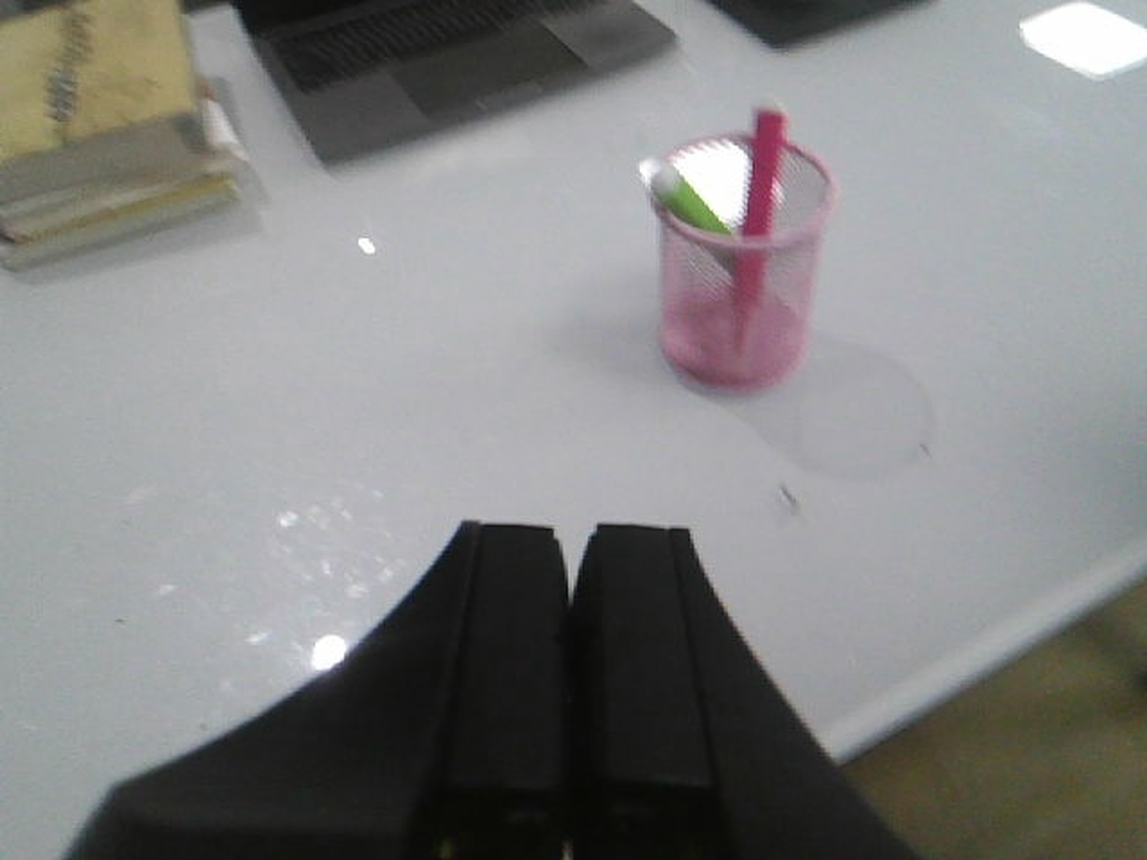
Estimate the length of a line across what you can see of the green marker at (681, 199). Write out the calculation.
Physical size ≈ 4.2 cm
Opposite edges: (650, 164), (708, 230)
Apparent size = sqrt((708 - 650)^2 + (230 - 164)^2) = 88 px
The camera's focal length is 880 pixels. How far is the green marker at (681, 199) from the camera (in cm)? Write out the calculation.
Depth = focal length * physical size / apparent size = 880 * 4.2 / 88 = 42.0 cm
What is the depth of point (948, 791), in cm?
102.4
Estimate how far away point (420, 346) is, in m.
0.506
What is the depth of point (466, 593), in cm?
9.7
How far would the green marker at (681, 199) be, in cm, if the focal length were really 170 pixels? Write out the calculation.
Depth = focal length * physical size / apparent size = 170 * 4.2 / 88 = 8.1 cm
